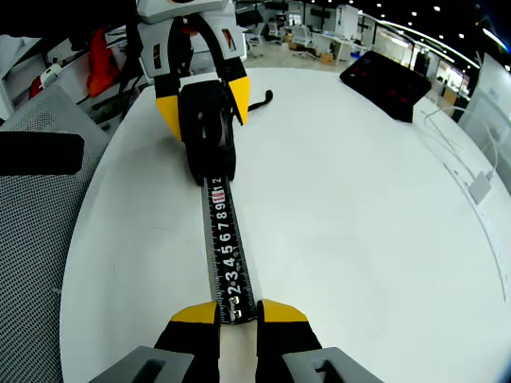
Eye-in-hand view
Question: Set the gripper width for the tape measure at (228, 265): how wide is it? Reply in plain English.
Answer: About 25 mm, judging by the image.

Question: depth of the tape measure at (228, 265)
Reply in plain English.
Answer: About 133 mm.

